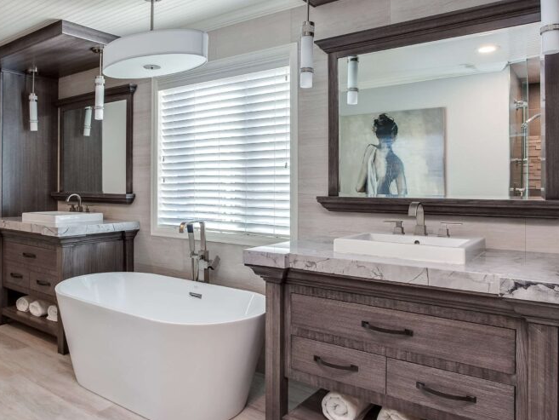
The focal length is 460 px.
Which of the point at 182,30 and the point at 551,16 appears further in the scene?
the point at 182,30

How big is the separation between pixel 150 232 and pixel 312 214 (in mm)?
1483

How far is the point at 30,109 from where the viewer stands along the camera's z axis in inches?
157

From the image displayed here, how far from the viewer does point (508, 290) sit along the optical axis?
158cm

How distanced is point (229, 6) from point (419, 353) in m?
2.35

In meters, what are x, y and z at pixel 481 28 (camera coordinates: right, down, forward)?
(0.94, -0.85, 2.28)

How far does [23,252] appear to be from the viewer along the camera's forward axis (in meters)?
3.60

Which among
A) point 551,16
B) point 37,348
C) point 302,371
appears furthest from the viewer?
point 37,348

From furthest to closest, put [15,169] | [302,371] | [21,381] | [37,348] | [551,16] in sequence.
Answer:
[15,169] → [37,348] → [21,381] → [302,371] → [551,16]

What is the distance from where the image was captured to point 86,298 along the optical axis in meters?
2.71

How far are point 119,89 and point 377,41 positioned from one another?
2246 millimetres

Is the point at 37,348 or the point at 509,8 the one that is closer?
the point at 509,8

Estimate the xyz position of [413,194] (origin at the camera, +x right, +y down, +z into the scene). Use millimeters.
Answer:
(682, -80, 2459)

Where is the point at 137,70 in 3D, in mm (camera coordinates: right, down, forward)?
(-780, -764, 2465)

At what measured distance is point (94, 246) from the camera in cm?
346

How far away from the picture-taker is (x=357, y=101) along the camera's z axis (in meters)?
2.62

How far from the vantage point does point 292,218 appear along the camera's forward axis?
2879mm

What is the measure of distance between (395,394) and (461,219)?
0.95 meters

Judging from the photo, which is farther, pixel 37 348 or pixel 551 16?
pixel 37 348

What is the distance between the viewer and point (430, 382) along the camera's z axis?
179 cm

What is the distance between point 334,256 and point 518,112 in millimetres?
1084

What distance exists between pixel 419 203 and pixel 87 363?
207 cm

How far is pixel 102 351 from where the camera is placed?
255 cm
